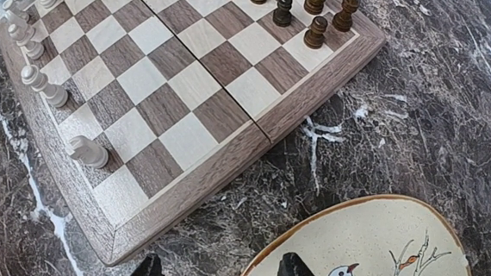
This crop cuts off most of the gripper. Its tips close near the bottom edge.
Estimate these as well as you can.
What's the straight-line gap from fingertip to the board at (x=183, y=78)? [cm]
The board at (x=183, y=78) is 14.9 centimeters away.
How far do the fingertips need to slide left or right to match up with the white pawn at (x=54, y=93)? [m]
About 0.128 meters left.
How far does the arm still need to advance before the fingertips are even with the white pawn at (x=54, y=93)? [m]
Roughly 0.128 meters ahead of the tips.
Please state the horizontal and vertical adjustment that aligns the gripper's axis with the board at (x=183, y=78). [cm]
Shift 2.8 centimeters left and 2.0 centimeters up.
